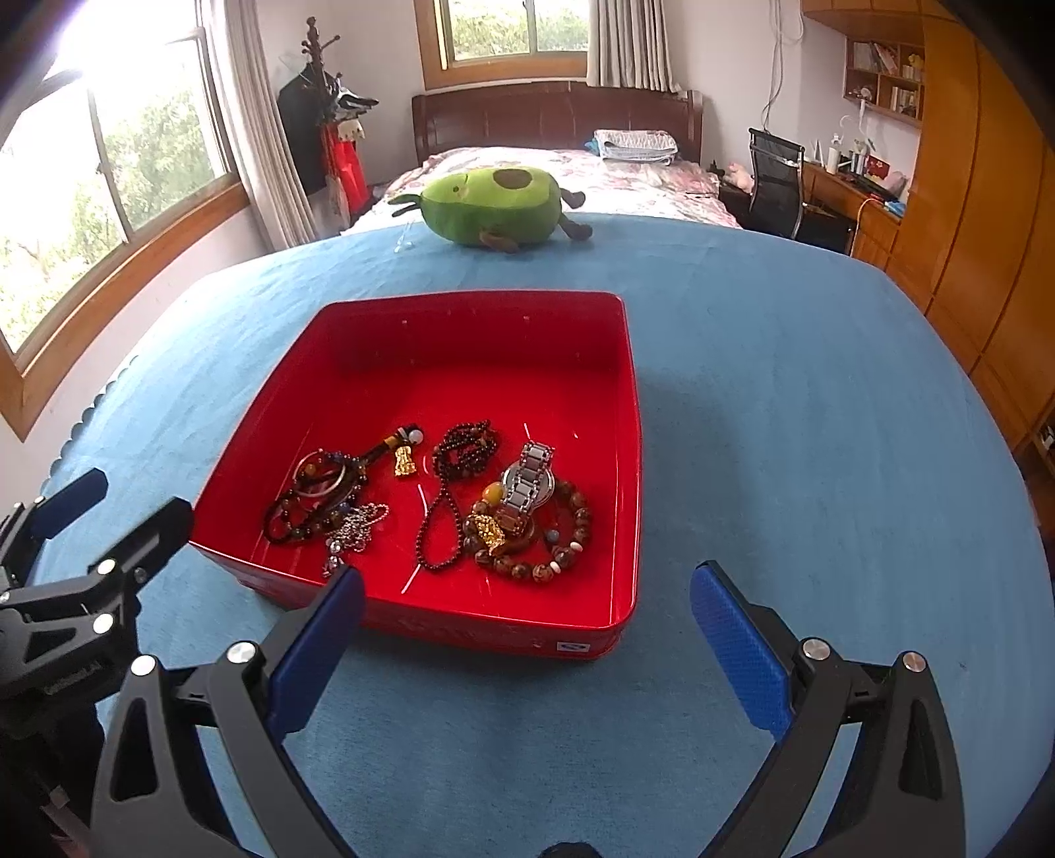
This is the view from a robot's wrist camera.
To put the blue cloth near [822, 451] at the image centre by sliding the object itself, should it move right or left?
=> left
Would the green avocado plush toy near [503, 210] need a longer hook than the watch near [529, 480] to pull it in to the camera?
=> yes
